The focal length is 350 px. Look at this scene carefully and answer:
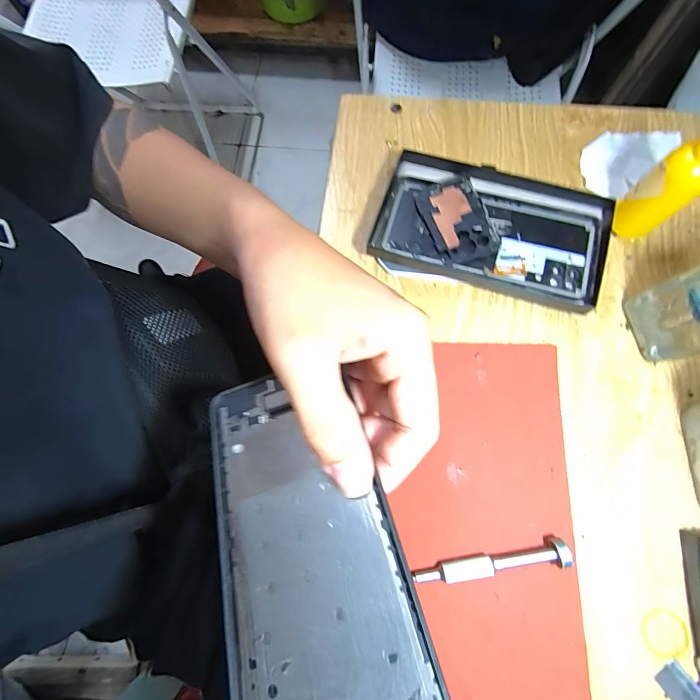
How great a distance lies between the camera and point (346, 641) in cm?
12.4

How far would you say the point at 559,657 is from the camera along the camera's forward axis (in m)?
0.218

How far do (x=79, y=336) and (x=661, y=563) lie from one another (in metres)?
0.448

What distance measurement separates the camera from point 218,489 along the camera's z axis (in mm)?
162

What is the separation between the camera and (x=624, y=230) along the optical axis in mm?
288

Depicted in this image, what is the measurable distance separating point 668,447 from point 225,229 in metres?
0.328

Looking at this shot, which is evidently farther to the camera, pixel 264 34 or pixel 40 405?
pixel 264 34

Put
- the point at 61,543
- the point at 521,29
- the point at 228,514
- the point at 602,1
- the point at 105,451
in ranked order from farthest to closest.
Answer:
the point at 521,29
the point at 602,1
the point at 105,451
the point at 61,543
the point at 228,514

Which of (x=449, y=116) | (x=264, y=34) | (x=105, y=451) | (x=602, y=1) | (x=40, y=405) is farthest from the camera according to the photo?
(x=264, y=34)

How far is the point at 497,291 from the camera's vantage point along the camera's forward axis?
0.279 m

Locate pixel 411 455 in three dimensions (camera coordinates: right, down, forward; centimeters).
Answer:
(2.7, 4.6, 15.4)

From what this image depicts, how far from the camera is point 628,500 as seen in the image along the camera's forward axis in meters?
0.249

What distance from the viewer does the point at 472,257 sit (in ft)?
0.896

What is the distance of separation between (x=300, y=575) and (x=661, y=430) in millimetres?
274

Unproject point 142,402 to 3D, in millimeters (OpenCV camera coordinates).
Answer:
(-181, 46, 307)

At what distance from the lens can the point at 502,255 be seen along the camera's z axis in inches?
10.82

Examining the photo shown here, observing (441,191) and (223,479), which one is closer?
(223,479)

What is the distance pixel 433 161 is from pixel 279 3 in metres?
1.311

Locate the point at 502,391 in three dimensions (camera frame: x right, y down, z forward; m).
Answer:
(0.113, 0.031, 0.261)

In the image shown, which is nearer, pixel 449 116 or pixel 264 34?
pixel 449 116

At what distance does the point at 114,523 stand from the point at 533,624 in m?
0.281

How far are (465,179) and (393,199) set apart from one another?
0.059 m

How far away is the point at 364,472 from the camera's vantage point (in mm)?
144
